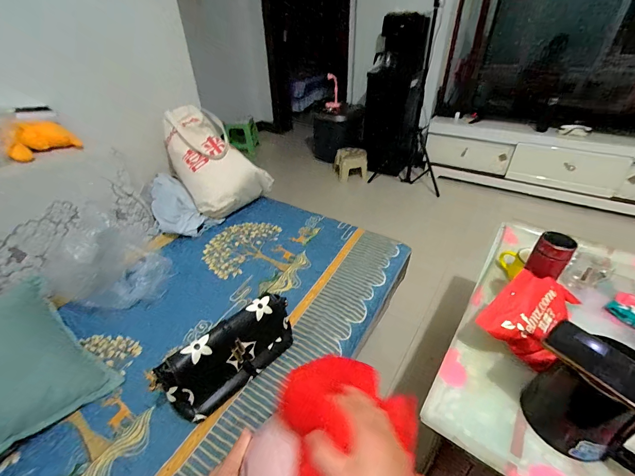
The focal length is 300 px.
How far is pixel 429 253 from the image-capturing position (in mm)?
2399

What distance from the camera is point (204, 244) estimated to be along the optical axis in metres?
1.058

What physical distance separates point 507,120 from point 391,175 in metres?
0.849

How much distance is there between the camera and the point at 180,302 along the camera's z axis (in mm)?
846

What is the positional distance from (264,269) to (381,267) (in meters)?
0.370

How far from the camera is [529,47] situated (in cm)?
195.1

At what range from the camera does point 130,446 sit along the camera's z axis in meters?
0.572

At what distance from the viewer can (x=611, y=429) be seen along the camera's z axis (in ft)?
1.483

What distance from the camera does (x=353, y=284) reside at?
907 millimetres

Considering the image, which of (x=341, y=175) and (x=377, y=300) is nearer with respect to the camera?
(x=377, y=300)

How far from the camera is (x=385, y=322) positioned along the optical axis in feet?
4.266

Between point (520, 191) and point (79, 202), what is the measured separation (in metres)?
2.484

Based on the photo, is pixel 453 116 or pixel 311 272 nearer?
pixel 311 272

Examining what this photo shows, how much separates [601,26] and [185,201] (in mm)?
2561

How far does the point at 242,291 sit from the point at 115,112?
0.687 m

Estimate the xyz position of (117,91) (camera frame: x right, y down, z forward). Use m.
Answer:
(-0.608, -0.445, 0.920)

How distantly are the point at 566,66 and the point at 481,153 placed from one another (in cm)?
67.1

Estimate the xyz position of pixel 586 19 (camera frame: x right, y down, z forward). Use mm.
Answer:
(1611, -1309, 1817)

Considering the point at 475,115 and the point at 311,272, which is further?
the point at 475,115

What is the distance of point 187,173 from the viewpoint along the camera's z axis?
1.111 m

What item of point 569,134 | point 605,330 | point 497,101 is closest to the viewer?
point 605,330

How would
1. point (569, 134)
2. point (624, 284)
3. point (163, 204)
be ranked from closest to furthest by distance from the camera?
point (624, 284) → point (163, 204) → point (569, 134)

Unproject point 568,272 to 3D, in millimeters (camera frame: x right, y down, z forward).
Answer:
(666, 91, 804)
